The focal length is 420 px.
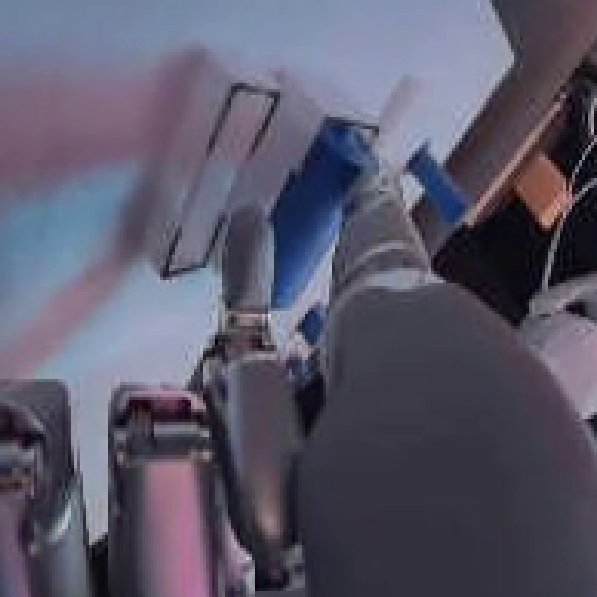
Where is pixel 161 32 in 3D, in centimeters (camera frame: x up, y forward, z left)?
(4.7, 8.2, 3.0)

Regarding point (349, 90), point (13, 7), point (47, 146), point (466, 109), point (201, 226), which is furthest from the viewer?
point (466, 109)

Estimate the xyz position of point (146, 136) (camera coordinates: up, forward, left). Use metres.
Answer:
(0.033, 0.098, 0.038)

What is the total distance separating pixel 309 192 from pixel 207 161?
0.039m

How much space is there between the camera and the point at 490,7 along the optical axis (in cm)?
18.9

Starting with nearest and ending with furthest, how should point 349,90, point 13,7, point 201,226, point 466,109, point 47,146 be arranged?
1. point 13,7
2. point 47,146
3. point 201,226
4. point 349,90
5. point 466,109

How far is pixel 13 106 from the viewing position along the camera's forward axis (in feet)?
0.219

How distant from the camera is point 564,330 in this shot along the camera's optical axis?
1.043 ft

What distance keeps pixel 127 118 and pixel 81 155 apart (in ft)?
0.041

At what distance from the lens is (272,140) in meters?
0.114

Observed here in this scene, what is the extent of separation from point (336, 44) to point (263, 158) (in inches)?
1.67

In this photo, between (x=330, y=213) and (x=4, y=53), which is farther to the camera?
(x=330, y=213)

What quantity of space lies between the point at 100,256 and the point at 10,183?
3.7 centimetres

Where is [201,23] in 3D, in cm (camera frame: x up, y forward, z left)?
(5.1, 8.8, 2.2)

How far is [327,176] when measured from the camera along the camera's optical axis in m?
0.128

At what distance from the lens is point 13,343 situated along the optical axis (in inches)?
4.00

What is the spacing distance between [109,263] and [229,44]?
5.9cm

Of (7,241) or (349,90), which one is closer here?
(7,241)

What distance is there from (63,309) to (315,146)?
0.084 meters

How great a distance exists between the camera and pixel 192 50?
92 mm

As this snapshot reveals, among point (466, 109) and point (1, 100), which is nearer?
point (1, 100)

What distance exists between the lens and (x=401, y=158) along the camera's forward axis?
23.2cm

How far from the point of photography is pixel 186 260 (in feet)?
0.405
